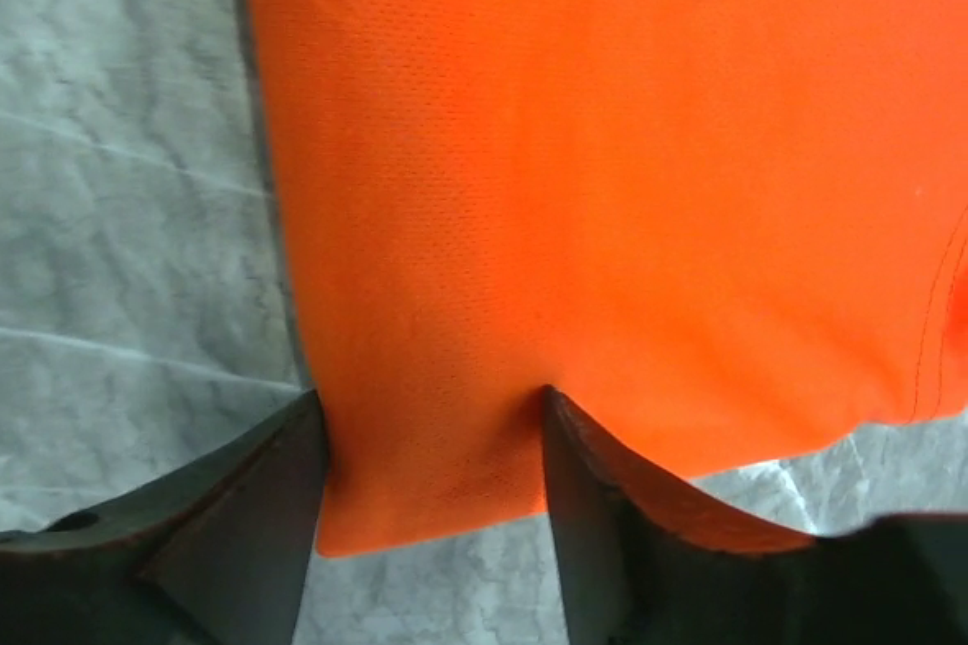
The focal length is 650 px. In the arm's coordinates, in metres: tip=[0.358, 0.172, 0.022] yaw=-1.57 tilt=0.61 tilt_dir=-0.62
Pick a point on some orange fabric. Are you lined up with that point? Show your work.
Orange fabric: at (648, 173)
Going straight down, the gripper lands at: (432, 404)
Offset right in the image ≈ 0.056 m
Offset up in the image ≈ 0.049 m
Image right, in the arm's axes = (cos(yaw), sin(yaw)) = (cos(-1.57), sin(-1.57)) = (0.001, -1.000)
Image up, in the arm's axes = (-sin(yaw), cos(yaw)) = (1.000, 0.001)
Move = offset right × image right + offset up × image up = 0.056 × (0.001, -1.000) + 0.049 × (1.000, 0.001) = (0.049, -0.056) m
New position = tip + move = (0.358, 0.172) + (0.049, -0.056) = (0.407, 0.116) m
Distance to move = √(0.049² + (-0.056)²) = 0.074 m
Lined up (within 0.02 m)? 0.074 ≥ 0.02, so no
